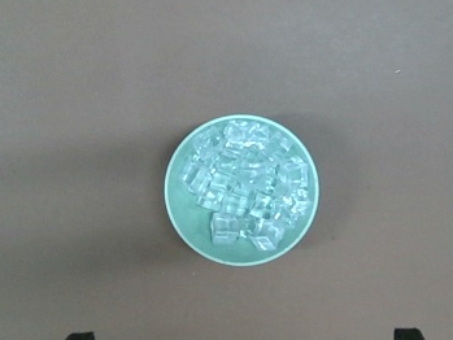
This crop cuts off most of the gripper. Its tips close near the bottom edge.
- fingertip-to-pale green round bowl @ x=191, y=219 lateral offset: left by 2.5 in
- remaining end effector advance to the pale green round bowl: 11.1 in
